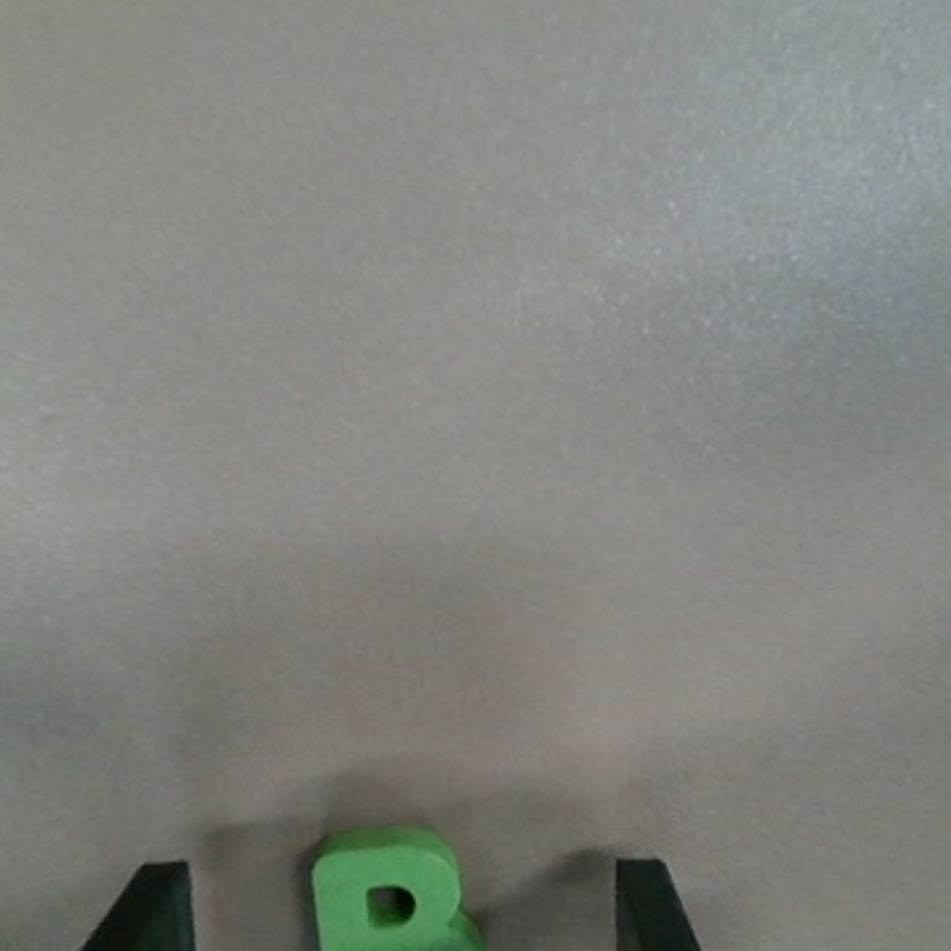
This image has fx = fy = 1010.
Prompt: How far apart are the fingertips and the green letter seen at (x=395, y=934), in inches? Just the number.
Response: 0.4

